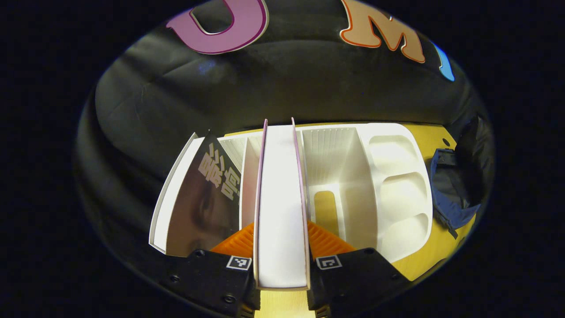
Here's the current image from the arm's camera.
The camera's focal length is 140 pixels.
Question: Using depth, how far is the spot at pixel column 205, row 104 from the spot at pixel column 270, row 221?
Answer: 36.8 cm

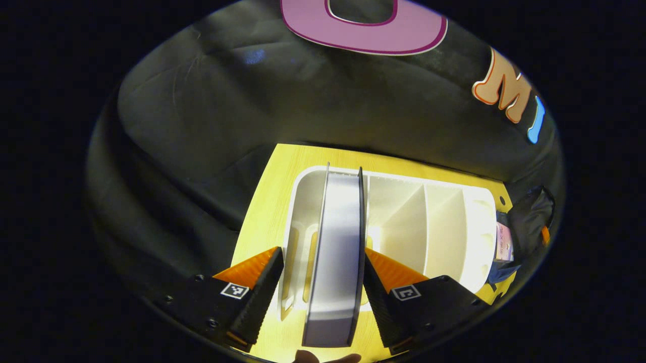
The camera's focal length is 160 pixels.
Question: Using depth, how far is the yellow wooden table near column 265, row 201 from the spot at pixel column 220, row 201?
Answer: 21.2 cm

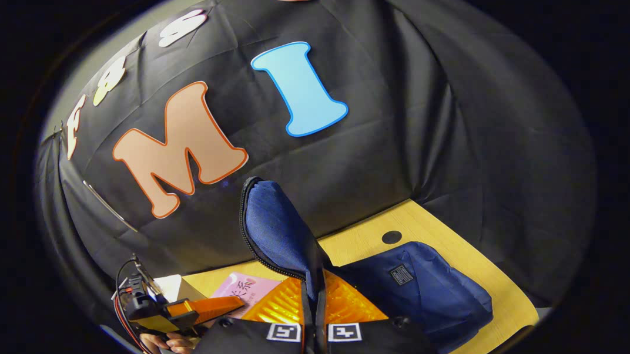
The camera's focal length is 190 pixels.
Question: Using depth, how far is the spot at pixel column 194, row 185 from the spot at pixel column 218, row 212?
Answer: 11.6 cm

